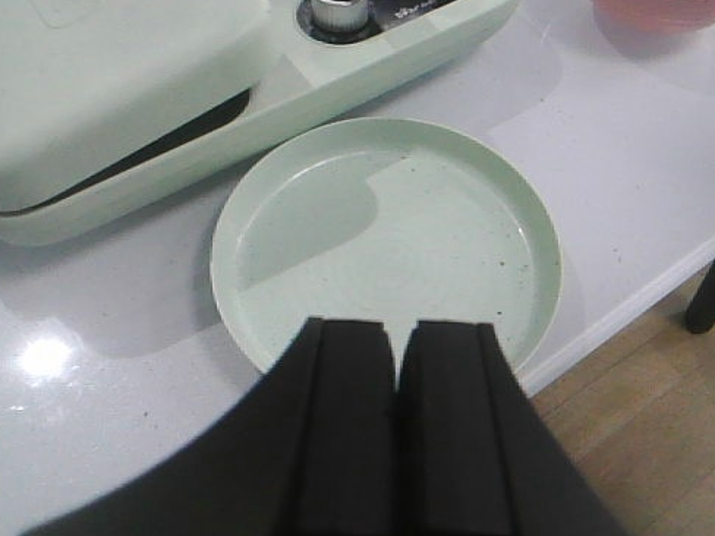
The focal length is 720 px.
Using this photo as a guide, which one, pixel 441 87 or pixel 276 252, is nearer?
pixel 276 252

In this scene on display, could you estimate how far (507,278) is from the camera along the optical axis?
15.36 inches

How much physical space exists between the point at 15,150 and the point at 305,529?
0.961 ft

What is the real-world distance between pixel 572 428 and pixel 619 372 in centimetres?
13.2

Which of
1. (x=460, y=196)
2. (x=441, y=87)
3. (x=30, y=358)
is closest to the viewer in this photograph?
(x=30, y=358)

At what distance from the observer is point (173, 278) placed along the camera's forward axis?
0.395 meters

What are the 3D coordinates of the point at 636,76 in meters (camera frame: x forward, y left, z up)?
(0.478, -0.192, 0.131)

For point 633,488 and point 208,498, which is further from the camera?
point 633,488

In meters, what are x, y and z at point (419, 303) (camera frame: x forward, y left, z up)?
(0.383, -0.033, -0.019)

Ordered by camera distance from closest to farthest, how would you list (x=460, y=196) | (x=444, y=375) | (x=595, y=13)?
(x=444, y=375), (x=460, y=196), (x=595, y=13)

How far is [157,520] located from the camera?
69 millimetres

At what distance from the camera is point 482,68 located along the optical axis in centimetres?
47.9

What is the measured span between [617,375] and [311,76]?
97.0 centimetres

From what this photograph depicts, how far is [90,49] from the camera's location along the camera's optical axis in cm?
33.4

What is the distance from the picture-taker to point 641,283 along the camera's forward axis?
396 mm

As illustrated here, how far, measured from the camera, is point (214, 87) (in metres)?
0.346

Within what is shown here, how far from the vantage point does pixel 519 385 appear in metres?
0.098

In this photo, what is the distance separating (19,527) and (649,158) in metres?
0.392

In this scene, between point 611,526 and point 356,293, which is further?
point 356,293

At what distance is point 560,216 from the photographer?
41.8 cm

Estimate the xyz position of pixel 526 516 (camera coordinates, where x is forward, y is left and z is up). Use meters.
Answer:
(0.073, -0.017, -0.024)

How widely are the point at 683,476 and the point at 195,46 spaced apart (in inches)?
41.74

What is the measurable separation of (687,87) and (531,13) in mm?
122
